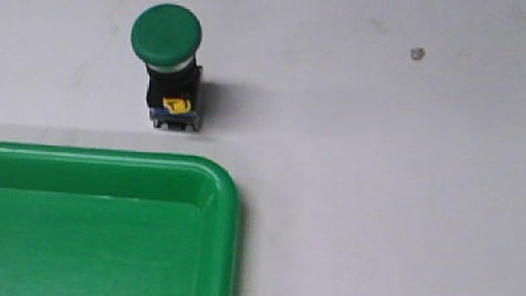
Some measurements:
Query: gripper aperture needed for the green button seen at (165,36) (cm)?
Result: 3.7 centimeters
